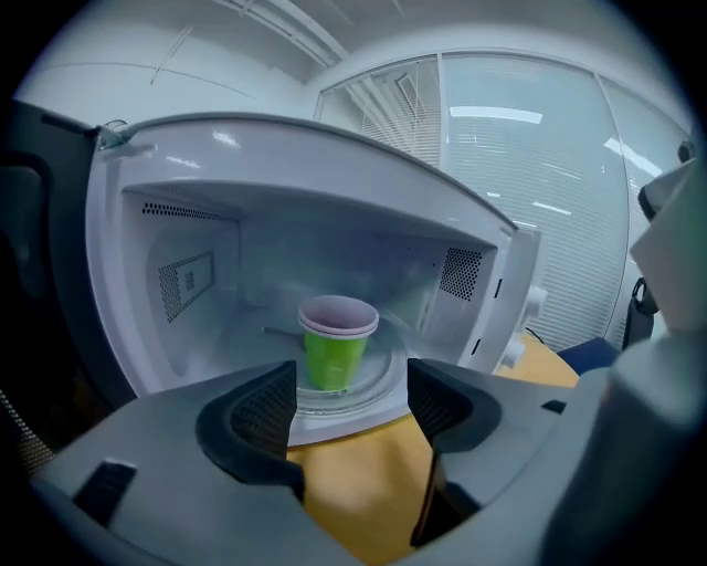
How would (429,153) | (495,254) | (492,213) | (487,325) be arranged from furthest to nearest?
1. (429,153)
2. (487,325)
3. (495,254)
4. (492,213)

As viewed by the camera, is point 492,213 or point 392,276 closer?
point 492,213

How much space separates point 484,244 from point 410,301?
0.146 metres

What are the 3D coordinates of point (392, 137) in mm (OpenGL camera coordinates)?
(252, 942, -890)

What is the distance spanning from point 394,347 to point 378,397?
10.1cm

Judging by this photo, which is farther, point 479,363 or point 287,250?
point 287,250

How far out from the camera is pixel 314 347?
0.475 feet

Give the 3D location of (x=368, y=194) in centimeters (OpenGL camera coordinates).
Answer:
(0.7, 4.4, -8.1)

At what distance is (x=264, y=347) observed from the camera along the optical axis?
0.216 meters

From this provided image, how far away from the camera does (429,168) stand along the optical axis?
83 mm

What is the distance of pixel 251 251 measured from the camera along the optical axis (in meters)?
0.305

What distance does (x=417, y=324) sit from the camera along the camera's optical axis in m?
0.251

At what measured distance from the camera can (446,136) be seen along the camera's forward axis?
27.65 inches

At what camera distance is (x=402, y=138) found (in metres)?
0.856

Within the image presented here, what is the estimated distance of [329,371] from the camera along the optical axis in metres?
0.151

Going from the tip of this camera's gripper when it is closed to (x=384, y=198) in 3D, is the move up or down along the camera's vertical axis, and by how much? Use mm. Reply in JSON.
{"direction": "up", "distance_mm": 98}

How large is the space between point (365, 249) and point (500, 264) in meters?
0.278

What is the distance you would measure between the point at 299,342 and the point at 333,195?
0.756ft

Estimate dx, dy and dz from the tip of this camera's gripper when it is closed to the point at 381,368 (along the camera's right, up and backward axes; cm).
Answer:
(3.0, -7.3, -10.8)

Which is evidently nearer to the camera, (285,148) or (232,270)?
(285,148)

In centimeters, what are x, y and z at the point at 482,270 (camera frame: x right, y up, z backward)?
(14.3, 1.0, -16.0)

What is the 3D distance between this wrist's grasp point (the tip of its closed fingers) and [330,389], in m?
0.097

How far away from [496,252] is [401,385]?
19.7cm

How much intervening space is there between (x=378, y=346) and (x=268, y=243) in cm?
28.6

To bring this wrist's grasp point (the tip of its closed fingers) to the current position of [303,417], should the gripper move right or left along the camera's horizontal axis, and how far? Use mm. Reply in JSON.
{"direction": "left", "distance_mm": 61}

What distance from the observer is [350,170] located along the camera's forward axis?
7.3 cm

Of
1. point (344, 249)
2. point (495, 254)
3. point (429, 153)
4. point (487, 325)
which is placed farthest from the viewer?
point (429, 153)
